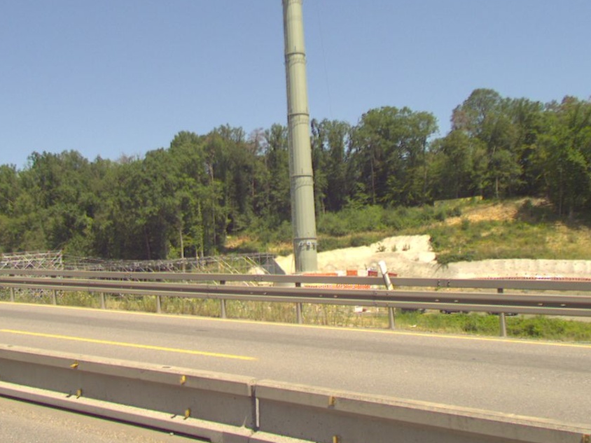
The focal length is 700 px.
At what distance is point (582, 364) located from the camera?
9121 millimetres

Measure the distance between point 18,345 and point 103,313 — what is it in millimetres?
5566

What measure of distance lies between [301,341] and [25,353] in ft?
14.1

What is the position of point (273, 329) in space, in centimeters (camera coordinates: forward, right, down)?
(1303, -43, 195)

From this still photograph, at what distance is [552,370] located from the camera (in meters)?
8.70

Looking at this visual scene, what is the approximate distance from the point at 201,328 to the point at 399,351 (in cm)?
459

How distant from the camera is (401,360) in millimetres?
9505

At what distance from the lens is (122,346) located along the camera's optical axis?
1065 cm

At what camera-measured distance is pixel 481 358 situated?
9.55 meters

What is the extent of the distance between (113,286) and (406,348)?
28.9ft

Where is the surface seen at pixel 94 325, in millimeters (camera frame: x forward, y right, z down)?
(13769, -4085, 2047)

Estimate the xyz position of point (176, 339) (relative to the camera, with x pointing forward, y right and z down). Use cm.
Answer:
(1155, -201, 193)

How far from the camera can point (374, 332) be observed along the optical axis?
41.0 feet

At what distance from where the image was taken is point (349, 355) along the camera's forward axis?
32.2 ft

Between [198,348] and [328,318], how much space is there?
5.60m

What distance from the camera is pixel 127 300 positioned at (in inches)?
783

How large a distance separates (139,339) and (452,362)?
16.7ft

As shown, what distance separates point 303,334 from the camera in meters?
12.2

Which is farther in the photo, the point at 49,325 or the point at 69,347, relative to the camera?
the point at 49,325

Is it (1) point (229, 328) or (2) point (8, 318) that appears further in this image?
(2) point (8, 318)

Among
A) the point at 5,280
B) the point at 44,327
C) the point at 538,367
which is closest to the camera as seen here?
the point at 538,367

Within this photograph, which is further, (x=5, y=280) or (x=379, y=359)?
(x=5, y=280)

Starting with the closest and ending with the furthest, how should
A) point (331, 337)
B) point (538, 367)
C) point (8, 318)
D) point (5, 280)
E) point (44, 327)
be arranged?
point (538, 367) < point (331, 337) < point (44, 327) < point (8, 318) < point (5, 280)
